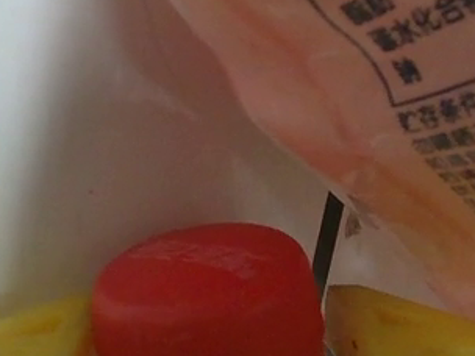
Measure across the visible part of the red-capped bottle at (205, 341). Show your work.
Physical span ≈ 2.9 cm
Opposite edges: (94, 341), (324, 341)
Span in the image = 324 - 94 = 230 px
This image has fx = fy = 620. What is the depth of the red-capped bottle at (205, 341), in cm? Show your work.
Distance = focal length · physical span / span in the image = 620 · 2.9 / 230 = 7.8 cm
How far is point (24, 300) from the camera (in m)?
0.092
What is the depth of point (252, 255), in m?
0.079
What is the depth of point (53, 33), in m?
0.086
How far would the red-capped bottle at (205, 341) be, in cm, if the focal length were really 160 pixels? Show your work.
Distance = focal length · physical span / span in the image = 160 · 2.9 / 230 = 2.0 cm
